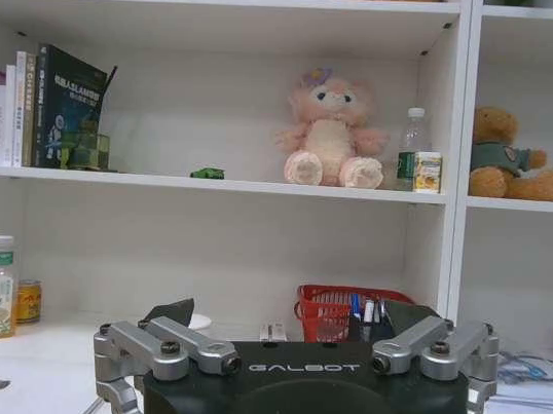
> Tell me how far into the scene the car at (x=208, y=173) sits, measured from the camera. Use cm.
~79.0 centimetres
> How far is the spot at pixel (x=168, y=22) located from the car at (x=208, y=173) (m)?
~0.331 metres
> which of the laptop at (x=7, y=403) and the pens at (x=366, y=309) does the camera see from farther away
the pens
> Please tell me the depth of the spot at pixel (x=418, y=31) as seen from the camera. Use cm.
~81.0 centimetres
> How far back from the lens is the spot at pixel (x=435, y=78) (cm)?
~84.8 centimetres
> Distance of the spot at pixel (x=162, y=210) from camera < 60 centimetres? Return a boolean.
false
